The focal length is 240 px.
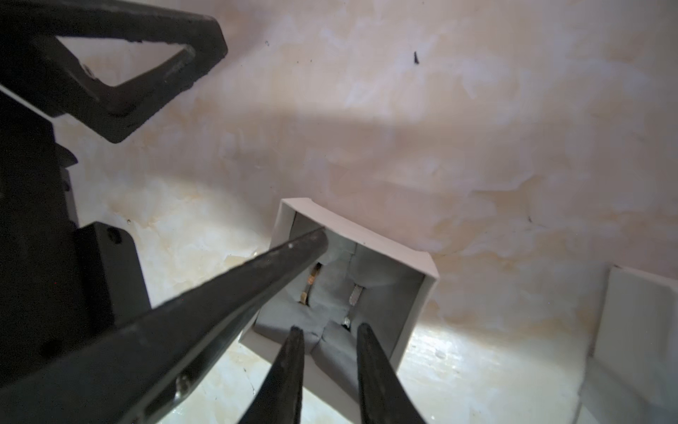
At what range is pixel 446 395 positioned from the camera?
0.121 meters

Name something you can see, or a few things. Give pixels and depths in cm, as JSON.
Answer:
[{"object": "small metallic glint", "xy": [346, 322], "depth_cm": 11.7}]

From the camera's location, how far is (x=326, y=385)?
0.113 m

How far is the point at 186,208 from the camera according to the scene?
0.562 ft

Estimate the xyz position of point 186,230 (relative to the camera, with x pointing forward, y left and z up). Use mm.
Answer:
(172, 104, -18)

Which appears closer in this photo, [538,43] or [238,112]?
[538,43]

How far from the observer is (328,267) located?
0.120 metres

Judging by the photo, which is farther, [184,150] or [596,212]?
[184,150]

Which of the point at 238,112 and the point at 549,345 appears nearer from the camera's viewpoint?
the point at 549,345

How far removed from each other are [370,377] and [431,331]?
0.229 ft

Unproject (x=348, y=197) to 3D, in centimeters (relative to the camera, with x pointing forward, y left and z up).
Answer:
(13.4, -1.0, 0.3)

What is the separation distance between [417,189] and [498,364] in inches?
3.42

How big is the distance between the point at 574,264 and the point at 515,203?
0.108 feet

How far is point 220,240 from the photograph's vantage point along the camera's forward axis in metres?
0.163

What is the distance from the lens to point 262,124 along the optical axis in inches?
5.87

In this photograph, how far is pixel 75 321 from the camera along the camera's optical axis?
0.078 m

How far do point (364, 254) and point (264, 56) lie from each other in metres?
0.127

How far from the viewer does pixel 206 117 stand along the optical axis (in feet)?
0.534
